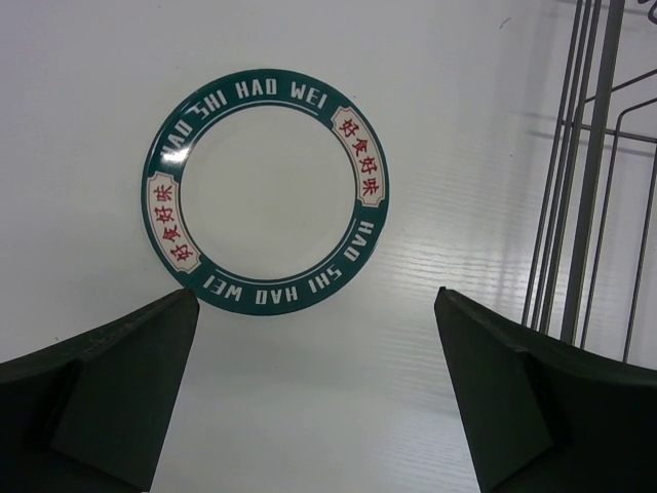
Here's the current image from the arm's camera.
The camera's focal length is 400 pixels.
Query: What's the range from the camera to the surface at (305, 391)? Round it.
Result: ~30 cm
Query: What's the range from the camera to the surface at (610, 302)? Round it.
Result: ~29 cm
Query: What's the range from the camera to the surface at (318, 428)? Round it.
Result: ~30 cm
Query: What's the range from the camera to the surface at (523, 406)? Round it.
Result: ~8 cm
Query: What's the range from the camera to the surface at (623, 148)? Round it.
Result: ~30 cm
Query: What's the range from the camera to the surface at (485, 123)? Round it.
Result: ~30 cm
